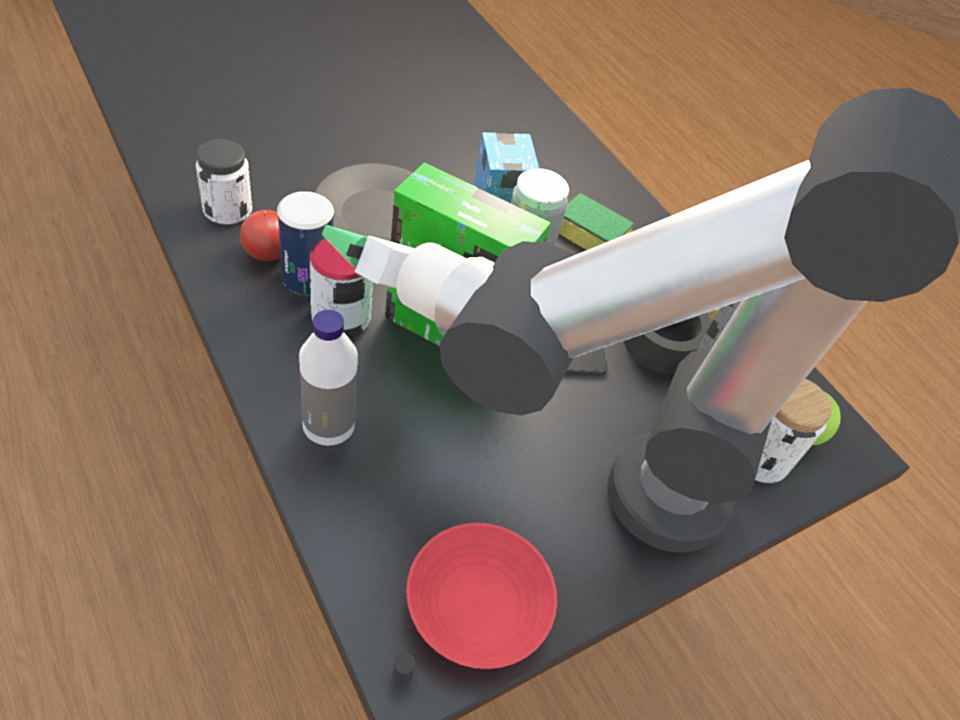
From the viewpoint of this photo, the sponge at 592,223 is 1.16 m away.
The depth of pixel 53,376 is 1.66 m.
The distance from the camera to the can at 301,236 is 0.96 m.
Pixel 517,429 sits 0.96 m from the camera.
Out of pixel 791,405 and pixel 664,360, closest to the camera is pixel 791,405.
